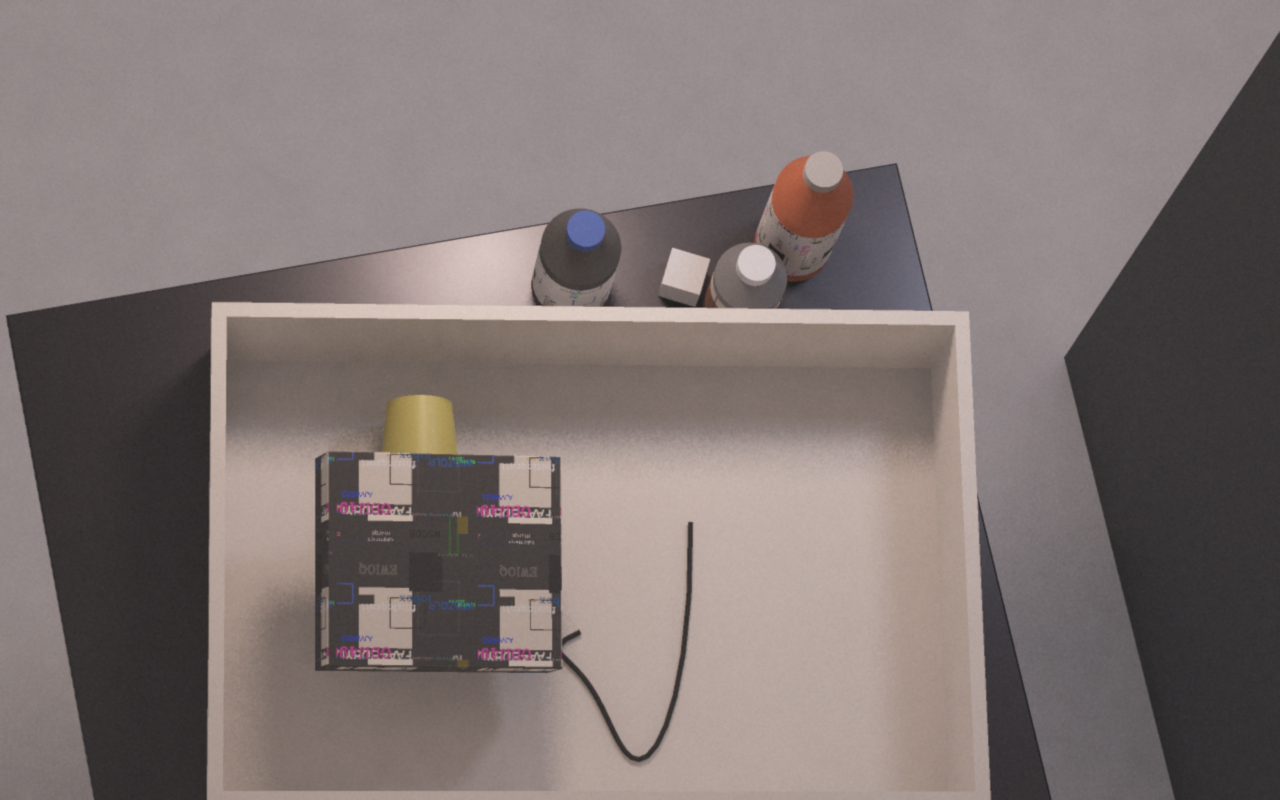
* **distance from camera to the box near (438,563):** 3.30 metres.
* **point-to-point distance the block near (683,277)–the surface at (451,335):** 0.21 metres.
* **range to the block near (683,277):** 3.49 metres.
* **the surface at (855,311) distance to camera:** 3.40 metres.
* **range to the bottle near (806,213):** 3.39 metres.
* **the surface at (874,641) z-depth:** 3.44 metres.
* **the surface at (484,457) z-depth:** 3.32 metres.
